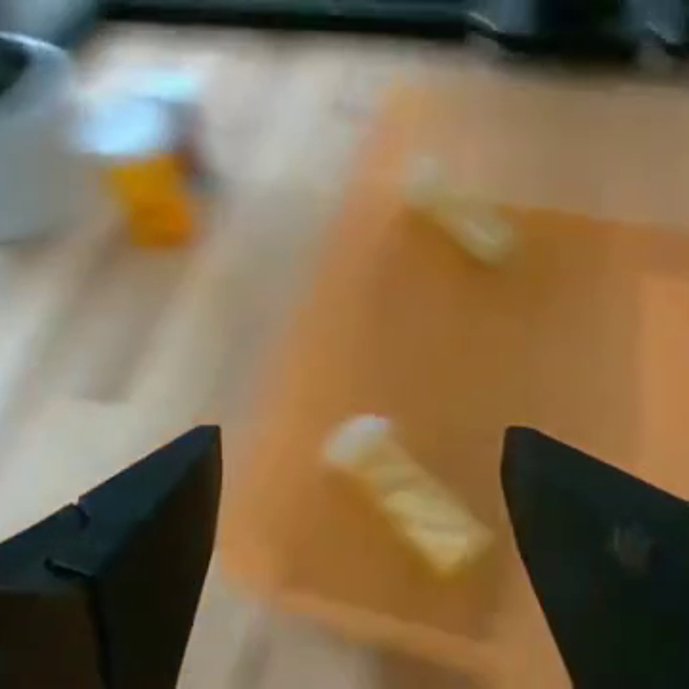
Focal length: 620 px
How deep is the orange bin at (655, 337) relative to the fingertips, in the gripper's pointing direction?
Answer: about 18.3 centimetres
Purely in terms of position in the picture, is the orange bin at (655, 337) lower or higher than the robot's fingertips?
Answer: higher
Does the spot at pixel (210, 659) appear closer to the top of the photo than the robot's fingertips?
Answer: no
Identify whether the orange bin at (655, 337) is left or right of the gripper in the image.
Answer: right
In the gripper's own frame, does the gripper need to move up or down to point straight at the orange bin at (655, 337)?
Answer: down
